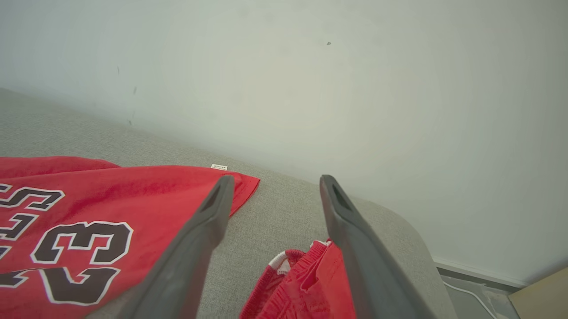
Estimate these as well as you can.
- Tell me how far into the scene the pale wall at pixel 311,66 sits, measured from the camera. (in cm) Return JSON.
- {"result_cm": 37.5}
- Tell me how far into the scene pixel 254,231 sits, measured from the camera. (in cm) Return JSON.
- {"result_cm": 24.9}
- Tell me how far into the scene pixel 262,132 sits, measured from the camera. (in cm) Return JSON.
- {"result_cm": 45.9}
